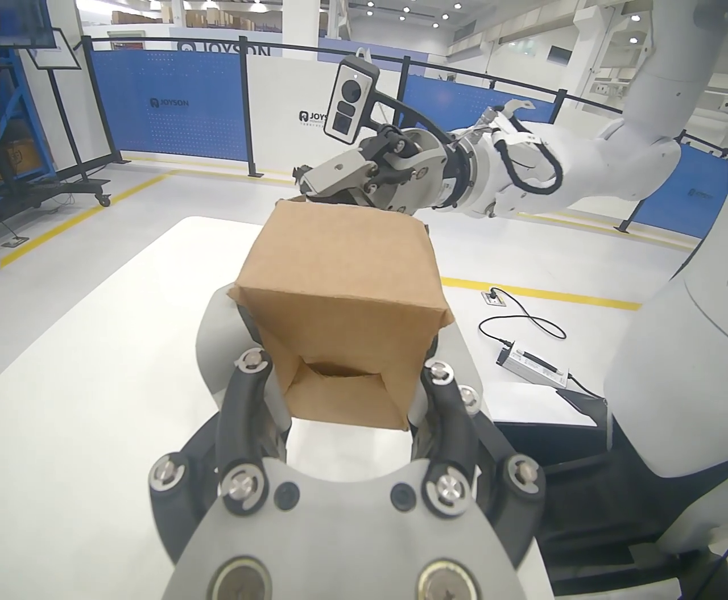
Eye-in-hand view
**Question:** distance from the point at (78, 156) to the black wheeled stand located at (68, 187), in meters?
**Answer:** 0.798

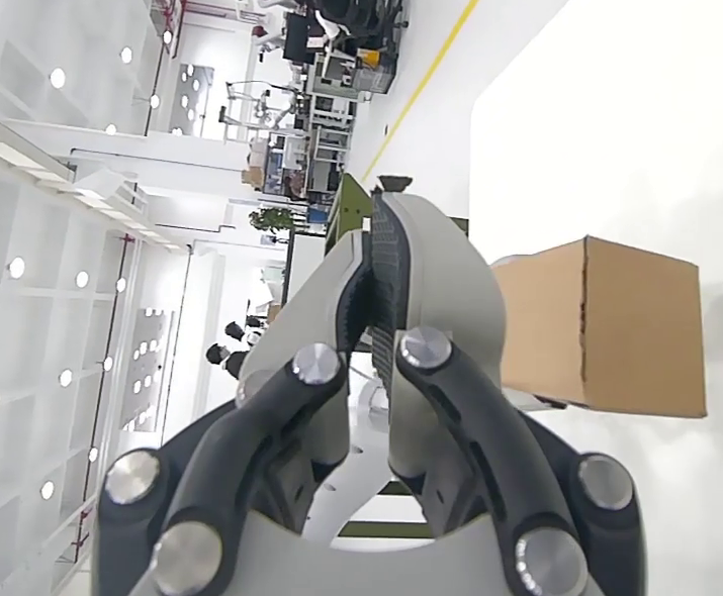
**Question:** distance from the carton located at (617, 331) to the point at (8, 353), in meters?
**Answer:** 6.153

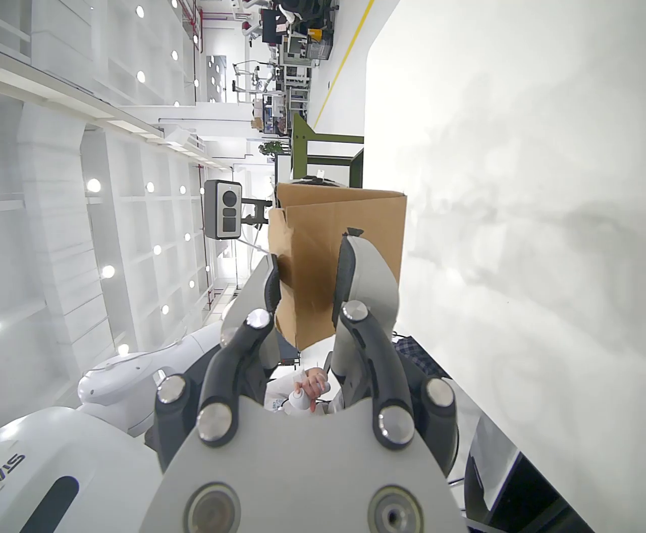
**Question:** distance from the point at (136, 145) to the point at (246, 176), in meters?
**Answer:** 2.384

